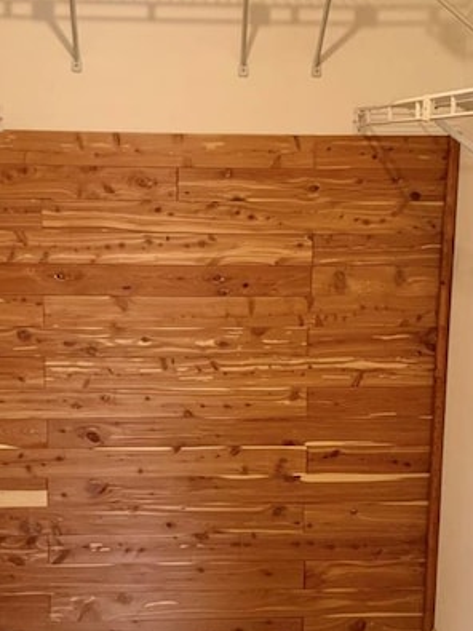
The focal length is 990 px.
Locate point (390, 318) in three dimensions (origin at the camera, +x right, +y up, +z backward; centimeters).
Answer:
(49, -1, -320)

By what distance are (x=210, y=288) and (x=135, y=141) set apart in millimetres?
504

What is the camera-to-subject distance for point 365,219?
3.16 meters

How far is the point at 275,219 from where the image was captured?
3130 mm

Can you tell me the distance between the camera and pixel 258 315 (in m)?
3.16

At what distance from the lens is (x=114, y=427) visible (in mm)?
3167

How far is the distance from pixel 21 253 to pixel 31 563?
1012mm

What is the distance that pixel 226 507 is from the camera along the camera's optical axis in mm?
3229

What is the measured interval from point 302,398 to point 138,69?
1147mm

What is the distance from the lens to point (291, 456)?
127 inches

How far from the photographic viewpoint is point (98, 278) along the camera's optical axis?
3.10 metres

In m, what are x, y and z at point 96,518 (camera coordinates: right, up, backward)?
(-0.46, -0.66, -3.19)

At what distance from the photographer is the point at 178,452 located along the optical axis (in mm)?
3190

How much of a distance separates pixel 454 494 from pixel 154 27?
1.72 m

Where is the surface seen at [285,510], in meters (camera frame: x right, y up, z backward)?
(0.16, -0.65, -3.25)

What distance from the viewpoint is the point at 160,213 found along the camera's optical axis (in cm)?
309

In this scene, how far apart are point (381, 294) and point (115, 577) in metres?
1.27

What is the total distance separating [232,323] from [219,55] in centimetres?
82
